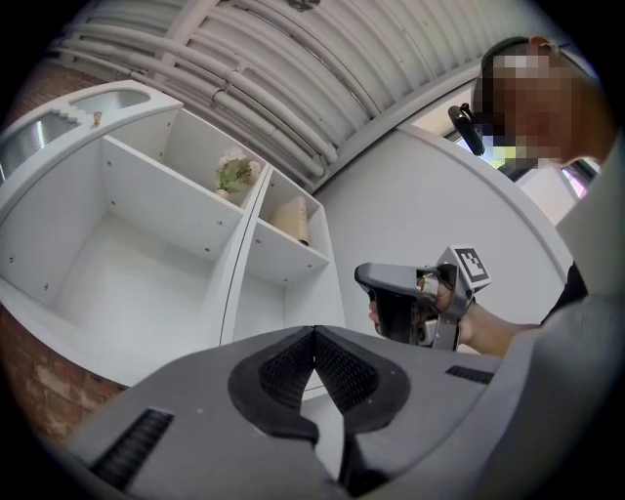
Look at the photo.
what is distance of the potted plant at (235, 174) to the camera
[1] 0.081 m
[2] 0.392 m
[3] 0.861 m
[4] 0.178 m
2
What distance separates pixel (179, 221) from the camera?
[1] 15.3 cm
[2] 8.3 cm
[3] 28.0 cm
3
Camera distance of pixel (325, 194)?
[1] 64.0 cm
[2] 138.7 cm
2
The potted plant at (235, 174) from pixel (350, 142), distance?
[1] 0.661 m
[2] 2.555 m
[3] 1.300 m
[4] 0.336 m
3
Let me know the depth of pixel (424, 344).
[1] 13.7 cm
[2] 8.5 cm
1
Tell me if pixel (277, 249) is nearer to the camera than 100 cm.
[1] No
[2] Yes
2
